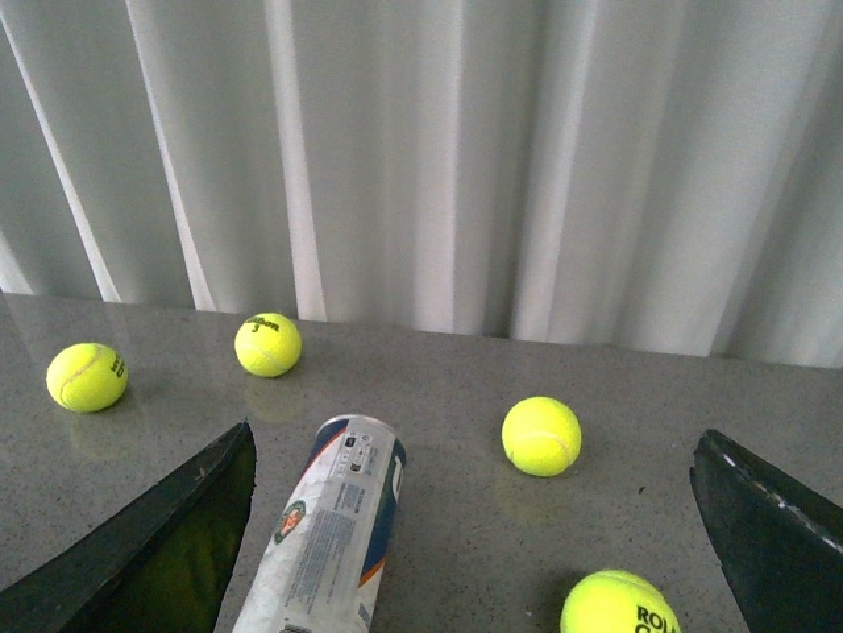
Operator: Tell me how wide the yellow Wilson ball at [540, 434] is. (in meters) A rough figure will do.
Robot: roughly 0.07 meters
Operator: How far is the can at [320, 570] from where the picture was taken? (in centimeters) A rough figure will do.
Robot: roughly 30 centimeters
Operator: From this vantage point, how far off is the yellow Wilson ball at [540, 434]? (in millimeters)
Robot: roughly 427 millimeters
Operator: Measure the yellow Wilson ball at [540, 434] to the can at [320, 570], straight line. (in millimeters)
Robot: roughly 206 millimeters
